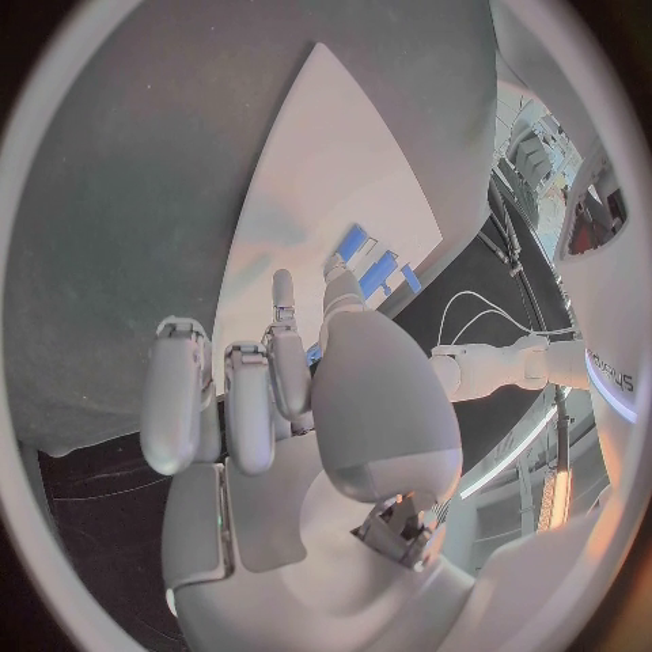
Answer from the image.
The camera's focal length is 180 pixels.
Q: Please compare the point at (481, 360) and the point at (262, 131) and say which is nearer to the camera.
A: The point at (262, 131).
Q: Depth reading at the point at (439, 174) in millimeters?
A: 162 millimetres.
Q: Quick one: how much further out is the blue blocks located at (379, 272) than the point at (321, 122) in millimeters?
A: 127 millimetres.
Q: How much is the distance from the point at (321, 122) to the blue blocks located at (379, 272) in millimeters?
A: 150 millimetres.
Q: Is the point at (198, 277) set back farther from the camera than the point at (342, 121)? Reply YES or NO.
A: YES.
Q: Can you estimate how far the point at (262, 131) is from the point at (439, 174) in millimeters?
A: 207 millimetres.
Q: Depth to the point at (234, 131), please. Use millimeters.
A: 62 millimetres.
